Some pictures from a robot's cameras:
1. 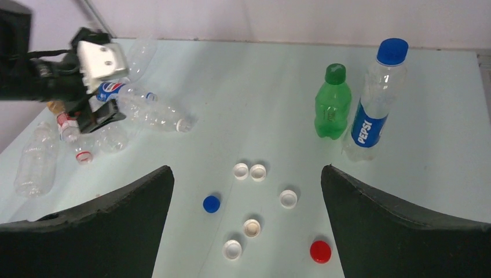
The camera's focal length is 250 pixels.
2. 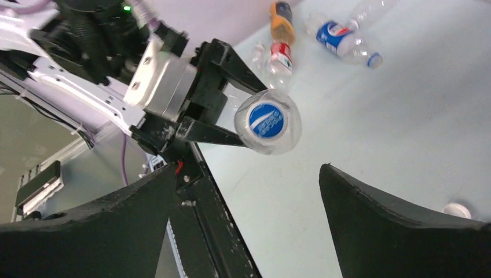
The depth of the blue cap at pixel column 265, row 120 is 17.0 cm.
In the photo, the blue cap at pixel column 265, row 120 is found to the right of the gripper.
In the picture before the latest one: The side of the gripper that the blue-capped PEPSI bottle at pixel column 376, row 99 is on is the right.
